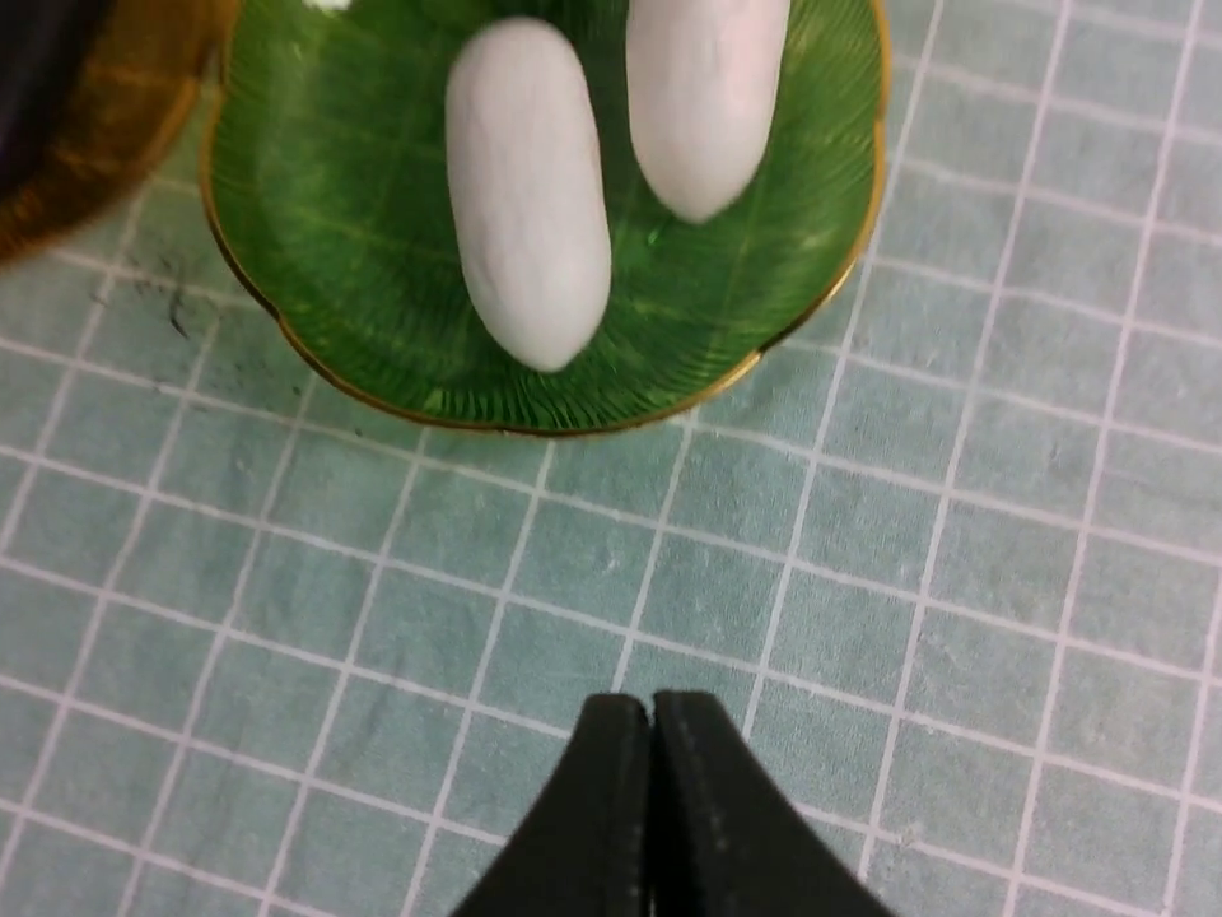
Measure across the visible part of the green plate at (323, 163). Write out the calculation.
Actual size ≈ 23.8 cm
Edges: (210, 217), (873, 217)
Size in the image = 873 − 210 = 663 px
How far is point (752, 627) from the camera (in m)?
0.408
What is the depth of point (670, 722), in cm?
10.7
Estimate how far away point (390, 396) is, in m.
0.408
